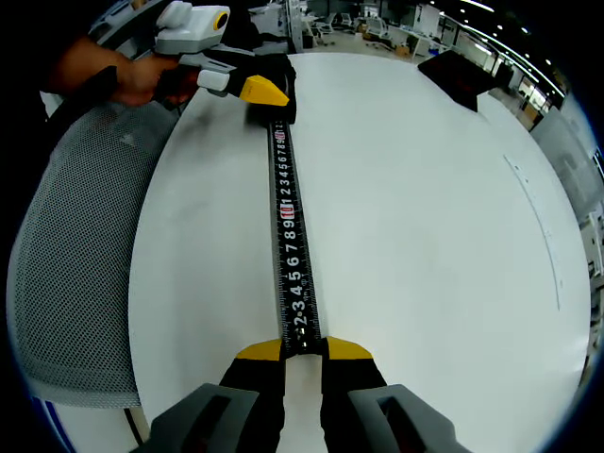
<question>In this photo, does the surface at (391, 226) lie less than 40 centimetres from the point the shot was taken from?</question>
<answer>yep</answer>
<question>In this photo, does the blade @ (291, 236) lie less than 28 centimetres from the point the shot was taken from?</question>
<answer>yep</answer>
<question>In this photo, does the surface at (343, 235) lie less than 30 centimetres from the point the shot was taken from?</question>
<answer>yep</answer>
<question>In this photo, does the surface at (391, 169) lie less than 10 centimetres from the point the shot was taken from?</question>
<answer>nope</answer>
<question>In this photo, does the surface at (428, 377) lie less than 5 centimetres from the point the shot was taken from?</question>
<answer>nope</answer>
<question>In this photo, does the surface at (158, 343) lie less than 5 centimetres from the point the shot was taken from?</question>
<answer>nope</answer>
